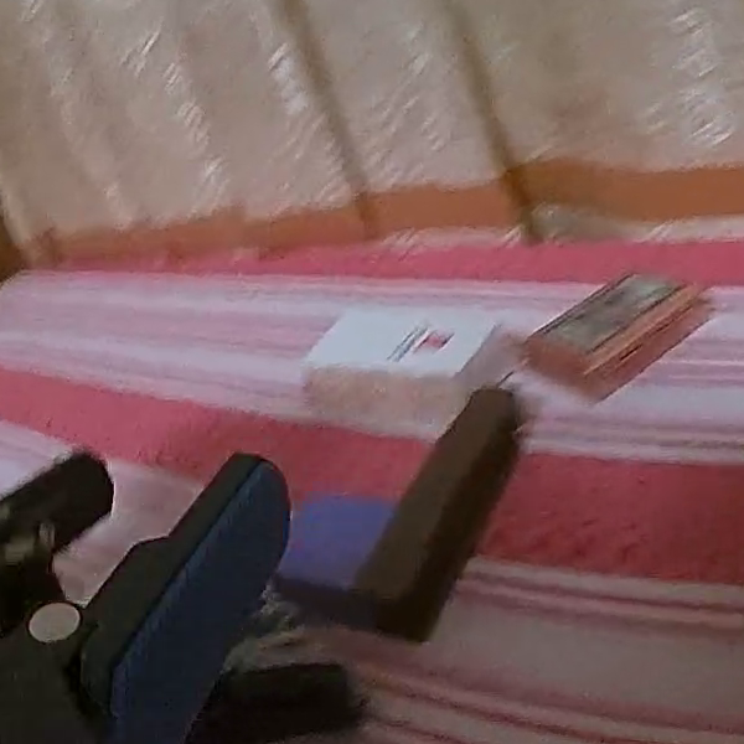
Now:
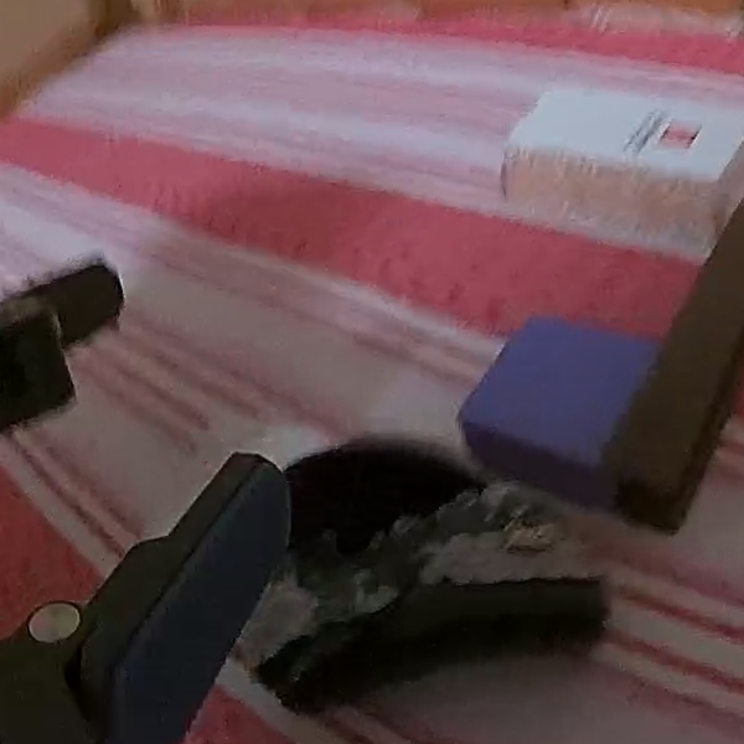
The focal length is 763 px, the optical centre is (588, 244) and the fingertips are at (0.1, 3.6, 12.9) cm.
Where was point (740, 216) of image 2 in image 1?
[472, 400]
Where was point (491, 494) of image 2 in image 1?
[269, 608]
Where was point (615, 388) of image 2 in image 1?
[369, 537]
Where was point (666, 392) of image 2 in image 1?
[400, 534]
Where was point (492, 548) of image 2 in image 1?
[268, 644]
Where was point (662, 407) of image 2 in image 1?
[396, 544]
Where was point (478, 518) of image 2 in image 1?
[259, 624]
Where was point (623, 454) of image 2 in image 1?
[368, 581]
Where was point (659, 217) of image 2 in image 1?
[422, 410]
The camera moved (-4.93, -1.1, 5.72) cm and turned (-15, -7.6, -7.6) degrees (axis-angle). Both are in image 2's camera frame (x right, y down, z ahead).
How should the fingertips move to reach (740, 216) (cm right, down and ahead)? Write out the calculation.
Same point in image 1: (472, 400)
Lens distortion: small
Corrected for the turn = (472, 400) rotated by (15, 7.6, 7.6) degrees = (570, 188)
Shift in x = 570 − 740 = -170 px
Pixels from centre = 570 − 588 = -18 px
Depth = (focal length × move right − pixels from centre × move ahead) / shift = (763 × (-4.93) − (-18) × 5.72) / (-170) = (-3761.59 − (-102.96)) / (-170) = -3658.63 / (-170) = 21.5 cm
Right of the camera = (x − centre x) × depth / focal length = (740 − 588) × 21.5 / 763 = 4.3 cm
Down from the camera = (y − centre y) × depth / focal length = (216 − 244) × 21.5 / 763 = -0.8 cm
From the fingertips = (right, down, depth) − fingertips = (4.3, -0.8, 21.5) − (0.1, 3.6, 12.9) = (4.2, -4.4, 8.6) cm
If I closed now, would that point be between the fingertips? no
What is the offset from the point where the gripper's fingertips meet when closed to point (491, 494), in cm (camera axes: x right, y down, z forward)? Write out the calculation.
Same point in image 1: (269, 608)
Lens distortion: too large to triangulate
Depth ≈ 13.6 cm
Right of the camera ≈ -1.8 cm
Down from the camera ≈ 4.7 cm
From the fingertips = (right, down, depth) − fingertips = (-1.8, 4.7, 13.6) − (0.1, 3.6, 12.9) = (-1.9, 1.1, 0.7) cm
If I closed now, would that point be between the fingertips? maybe
